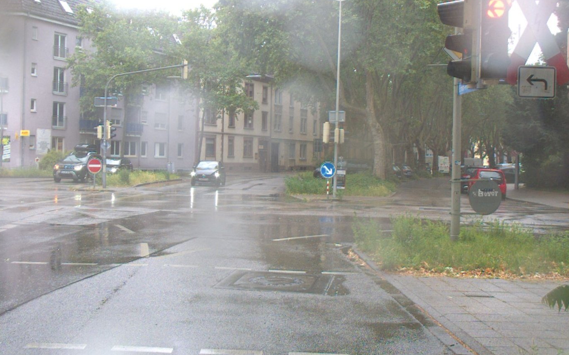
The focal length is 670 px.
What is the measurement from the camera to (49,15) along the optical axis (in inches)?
2103

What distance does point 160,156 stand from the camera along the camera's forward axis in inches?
2650

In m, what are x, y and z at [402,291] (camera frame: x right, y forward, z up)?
(1.35, 7.89, -1.25)

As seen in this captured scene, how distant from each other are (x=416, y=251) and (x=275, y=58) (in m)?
35.9

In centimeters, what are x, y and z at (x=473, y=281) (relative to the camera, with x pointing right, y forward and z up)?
(239, 870, -126)

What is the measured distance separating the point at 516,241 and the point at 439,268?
8.27 ft

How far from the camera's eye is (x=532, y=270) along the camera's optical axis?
372 inches

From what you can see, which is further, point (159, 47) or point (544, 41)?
point (159, 47)

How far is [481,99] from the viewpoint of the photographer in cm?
726

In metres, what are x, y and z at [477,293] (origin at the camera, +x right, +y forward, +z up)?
(2.17, 7.74, -1.24)

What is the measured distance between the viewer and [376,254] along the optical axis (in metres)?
10.6

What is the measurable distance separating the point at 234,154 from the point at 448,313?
239 feet

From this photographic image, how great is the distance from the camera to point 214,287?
7.75 m

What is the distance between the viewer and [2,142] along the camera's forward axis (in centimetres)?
5160

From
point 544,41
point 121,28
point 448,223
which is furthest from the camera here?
point 121,28

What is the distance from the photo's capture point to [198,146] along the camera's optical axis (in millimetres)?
72752

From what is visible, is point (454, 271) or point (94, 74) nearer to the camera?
point (454, 271)

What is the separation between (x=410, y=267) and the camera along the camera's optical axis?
939 cm

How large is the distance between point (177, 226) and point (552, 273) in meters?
7.20

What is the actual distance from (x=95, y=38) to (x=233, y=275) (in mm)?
48744

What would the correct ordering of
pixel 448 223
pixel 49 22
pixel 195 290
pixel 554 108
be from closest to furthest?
1. pixel 195 290
2. pixel 448 223
3. pixel 554 108
4. pixel 49 22

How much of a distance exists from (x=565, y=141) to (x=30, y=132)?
38.1 meters

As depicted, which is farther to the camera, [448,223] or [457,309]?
[448,223]
